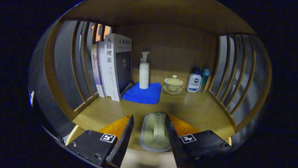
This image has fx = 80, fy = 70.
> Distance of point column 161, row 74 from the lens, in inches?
15.8 in.
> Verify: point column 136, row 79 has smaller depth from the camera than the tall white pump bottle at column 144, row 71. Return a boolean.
False
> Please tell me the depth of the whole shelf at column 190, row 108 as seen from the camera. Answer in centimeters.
That's 26.4 cm.
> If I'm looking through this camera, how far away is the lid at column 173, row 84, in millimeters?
Estimated at 328 mm.
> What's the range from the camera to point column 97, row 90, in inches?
I'd estimate 11.6 in.
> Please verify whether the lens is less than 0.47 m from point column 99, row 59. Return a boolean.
True
